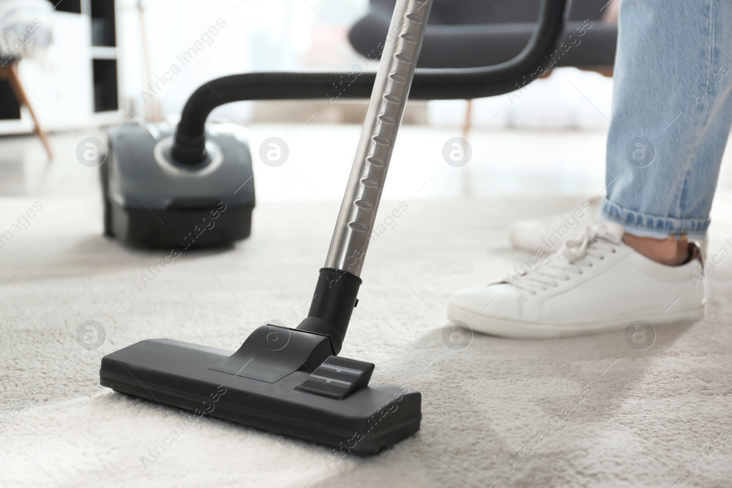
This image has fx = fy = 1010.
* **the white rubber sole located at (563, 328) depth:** 108.3 centimeters.
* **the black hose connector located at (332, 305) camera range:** 89.3 centimeters.
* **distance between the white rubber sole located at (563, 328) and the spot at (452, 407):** 23.4 centimeters.
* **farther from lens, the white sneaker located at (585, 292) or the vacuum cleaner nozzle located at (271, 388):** The white sneaker.
